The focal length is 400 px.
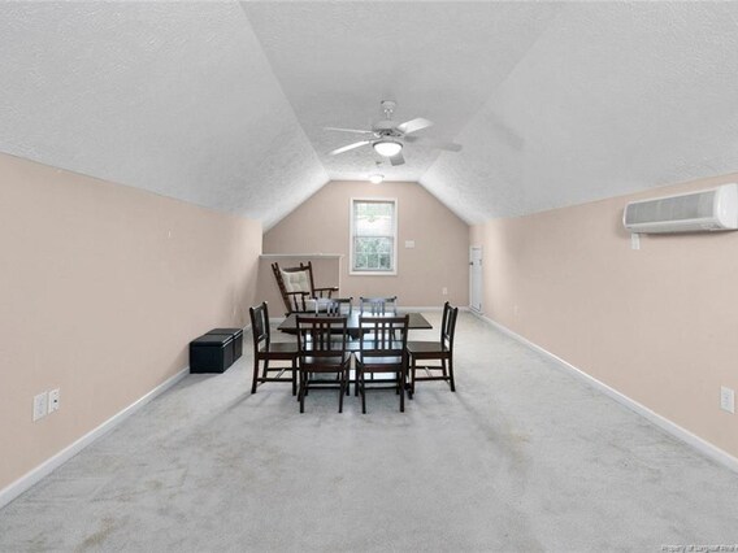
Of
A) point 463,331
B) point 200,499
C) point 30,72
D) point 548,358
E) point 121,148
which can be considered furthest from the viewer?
point 463,331

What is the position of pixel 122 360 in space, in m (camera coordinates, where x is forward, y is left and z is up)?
(3.01, 1.80, -0.61)

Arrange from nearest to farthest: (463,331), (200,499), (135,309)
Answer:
(200,499)
(135,309)
(463,331)

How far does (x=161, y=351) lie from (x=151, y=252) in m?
0.88

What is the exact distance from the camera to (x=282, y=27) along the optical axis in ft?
7.98

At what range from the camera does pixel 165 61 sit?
86.6 inches

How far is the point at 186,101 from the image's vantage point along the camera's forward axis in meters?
2.62

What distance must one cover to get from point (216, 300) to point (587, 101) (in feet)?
14.1

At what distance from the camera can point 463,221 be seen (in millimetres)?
8162

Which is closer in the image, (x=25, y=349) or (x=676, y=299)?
(x=25, y=349)

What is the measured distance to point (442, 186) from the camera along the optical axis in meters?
6.83

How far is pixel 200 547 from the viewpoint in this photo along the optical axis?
1749 millimetres

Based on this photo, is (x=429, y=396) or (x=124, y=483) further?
(x=429, y=396)

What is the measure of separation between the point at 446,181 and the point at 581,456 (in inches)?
186

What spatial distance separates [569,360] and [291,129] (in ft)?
12.4

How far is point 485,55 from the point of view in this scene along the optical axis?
2.67 meters

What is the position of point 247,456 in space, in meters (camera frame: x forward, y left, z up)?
(2.52, 0.75, -1.12)

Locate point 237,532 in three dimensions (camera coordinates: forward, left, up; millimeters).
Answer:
(1840, 595, -1164)

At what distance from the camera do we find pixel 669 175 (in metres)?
2.66

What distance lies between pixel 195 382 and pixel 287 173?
2.92 metres

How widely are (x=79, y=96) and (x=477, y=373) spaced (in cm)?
385

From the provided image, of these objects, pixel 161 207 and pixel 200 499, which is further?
pixel 161 207

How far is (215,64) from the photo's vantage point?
8.24ft
